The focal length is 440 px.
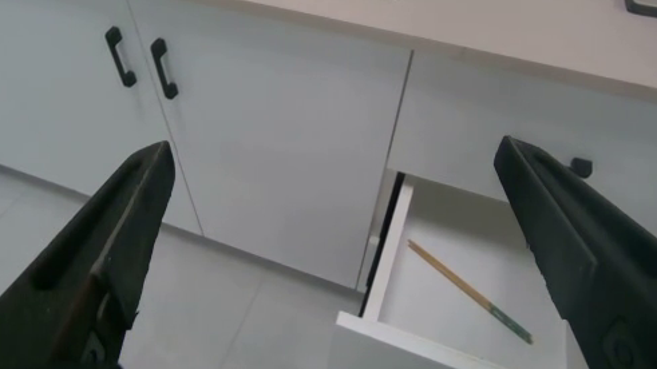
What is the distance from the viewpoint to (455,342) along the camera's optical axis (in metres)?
0.68

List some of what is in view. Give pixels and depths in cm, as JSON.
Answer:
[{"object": "cabinet doors", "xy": [266, 102], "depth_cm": 62.3}, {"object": "open drawer", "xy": [415, 316], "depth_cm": 69.9}]

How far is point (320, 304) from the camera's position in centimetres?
104.7

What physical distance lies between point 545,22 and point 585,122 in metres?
0.12

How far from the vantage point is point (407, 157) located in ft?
2.05

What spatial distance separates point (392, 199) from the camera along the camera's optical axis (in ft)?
2.38

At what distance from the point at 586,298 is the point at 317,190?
2.173ft

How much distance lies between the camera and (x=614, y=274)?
0.275ft

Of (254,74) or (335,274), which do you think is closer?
(254,74)

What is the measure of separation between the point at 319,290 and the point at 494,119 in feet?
2.19

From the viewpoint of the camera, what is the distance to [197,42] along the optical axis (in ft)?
1.89

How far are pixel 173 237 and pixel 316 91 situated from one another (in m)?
0.71

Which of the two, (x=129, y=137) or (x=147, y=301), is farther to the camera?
(x=147, y=301)

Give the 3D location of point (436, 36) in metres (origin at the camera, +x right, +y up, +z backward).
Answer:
(0.113, 0.157, -0.466)

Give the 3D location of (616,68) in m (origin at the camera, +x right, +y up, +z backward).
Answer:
(0.289, 0.117, -0.452)

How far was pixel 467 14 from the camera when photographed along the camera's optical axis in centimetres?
50.3

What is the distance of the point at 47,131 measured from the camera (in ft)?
2.91

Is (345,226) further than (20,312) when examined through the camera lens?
Yes
